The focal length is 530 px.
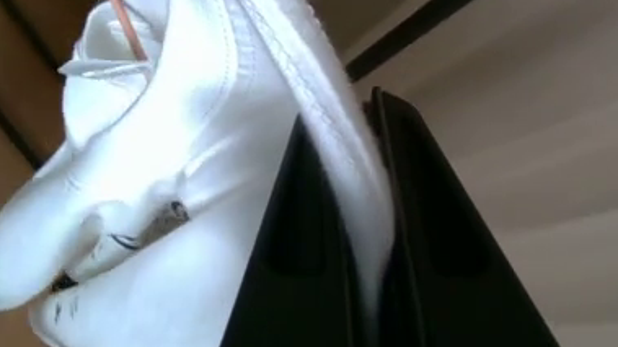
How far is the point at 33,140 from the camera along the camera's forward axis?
111.2 cm

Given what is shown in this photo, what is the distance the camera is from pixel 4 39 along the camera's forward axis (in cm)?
111.7

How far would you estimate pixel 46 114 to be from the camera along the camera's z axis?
1134mm

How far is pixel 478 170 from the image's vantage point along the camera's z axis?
0.778m

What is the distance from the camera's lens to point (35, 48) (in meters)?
1.148

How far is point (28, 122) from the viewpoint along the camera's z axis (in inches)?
43.83

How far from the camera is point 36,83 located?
1.136 meters

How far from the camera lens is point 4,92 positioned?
1099 mm

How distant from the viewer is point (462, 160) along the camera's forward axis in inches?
31.15
